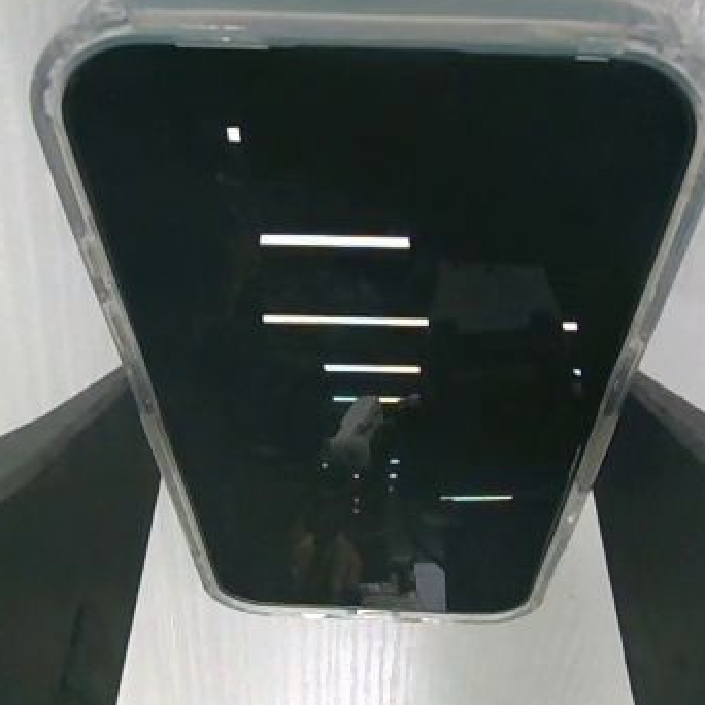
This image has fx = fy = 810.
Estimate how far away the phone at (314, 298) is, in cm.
10.7
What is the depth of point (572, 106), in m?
0.086
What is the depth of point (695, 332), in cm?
16.9
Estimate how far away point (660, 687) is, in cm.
10.5
